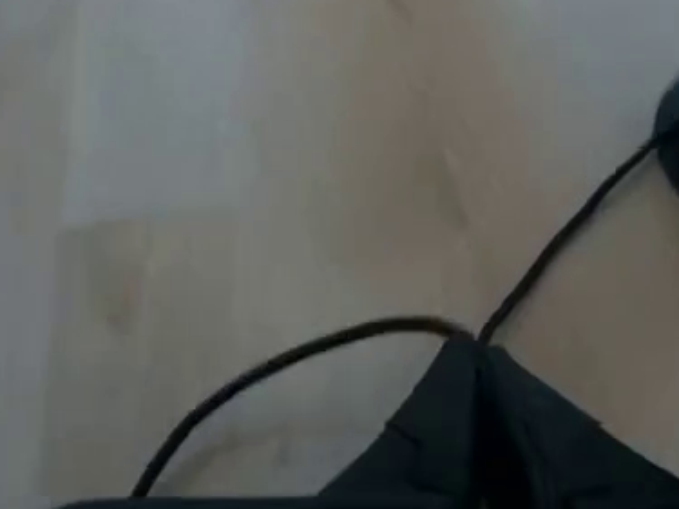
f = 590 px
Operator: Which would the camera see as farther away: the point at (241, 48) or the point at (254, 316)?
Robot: The point at (241, 48)
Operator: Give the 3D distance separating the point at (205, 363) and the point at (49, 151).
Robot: 6.2 centimetres
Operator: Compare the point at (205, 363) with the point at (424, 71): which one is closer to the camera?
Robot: The point at (205, 363)
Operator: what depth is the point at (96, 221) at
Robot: 12.7 centimetres
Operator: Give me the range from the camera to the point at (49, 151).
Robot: 13.7 centimetres
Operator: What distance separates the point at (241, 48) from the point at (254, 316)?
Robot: 7.1 centimetres
